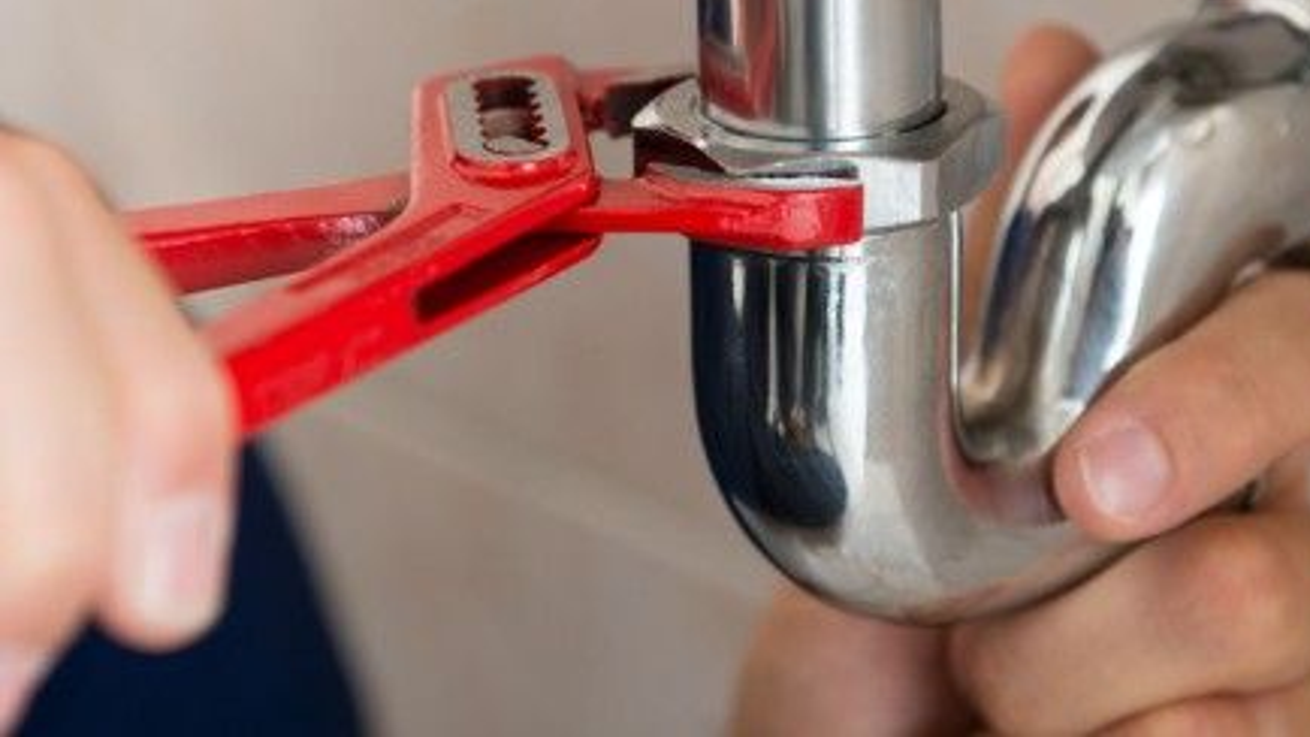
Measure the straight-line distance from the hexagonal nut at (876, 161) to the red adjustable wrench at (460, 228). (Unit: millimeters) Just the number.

58

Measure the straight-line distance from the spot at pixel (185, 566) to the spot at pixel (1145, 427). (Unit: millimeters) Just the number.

170

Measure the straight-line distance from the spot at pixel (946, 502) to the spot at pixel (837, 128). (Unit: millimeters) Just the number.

59

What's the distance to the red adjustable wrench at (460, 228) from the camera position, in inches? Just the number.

18.4

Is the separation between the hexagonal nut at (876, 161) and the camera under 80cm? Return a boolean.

true

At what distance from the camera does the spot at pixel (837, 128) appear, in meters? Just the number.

0.498

